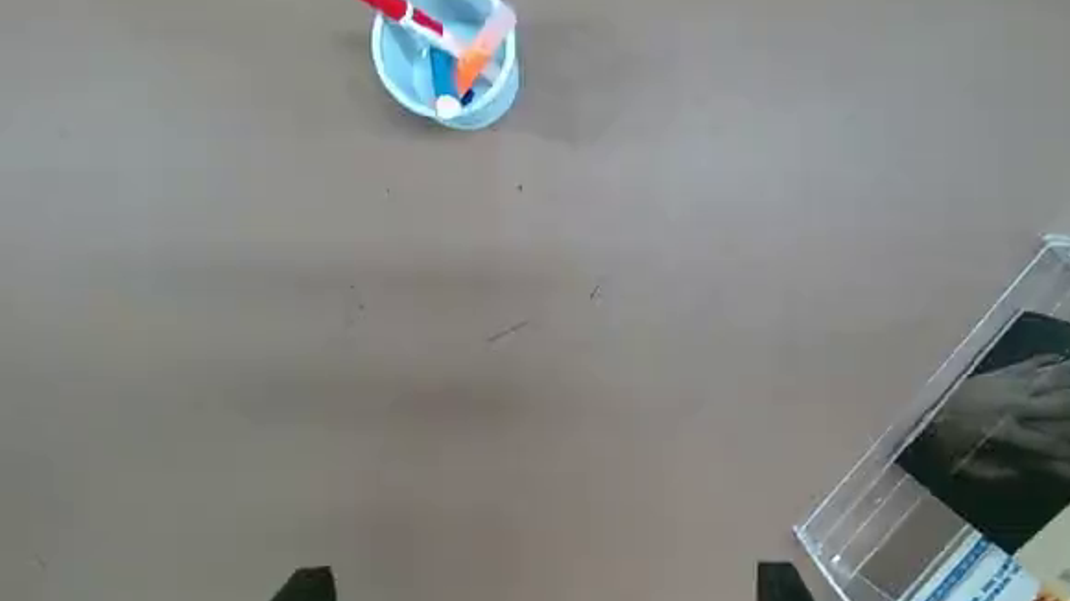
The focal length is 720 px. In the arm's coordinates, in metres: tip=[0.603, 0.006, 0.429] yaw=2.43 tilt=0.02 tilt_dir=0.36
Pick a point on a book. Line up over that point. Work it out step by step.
Book: pixel (1052, 448)
Going straight down, the gripper lands at: (588, 318)
Offset right in the picture ~ 0.307 m
Offset up in the picture ~ -0.074 m
Picture right, in the arm's axes = (cos(yaw), sin(yaw)) = (cos(2.43), sin(2.43)) = (-0.757, 0.653)
Picture up, in the arm's axes = (-sin(yaw), cos(yaw)) = (-0.653, -0.757)
Move = offset right * picture right + offset up * picture up = 0.307 * (-0.757, 0.653) + (-0.074) * (-0.653, -0.757) = (-0.184, 0.256) m
Target = tip + move = (0.603, 0.006) + (-0.184, 0.256) = (0.419, 0.262) m
Distance to move = sqrt((-0.184)**2 + 0.256**2) = 0.315 m
Lined up before moving (within 0.02 m)? 0.315 >= 0.02, so no
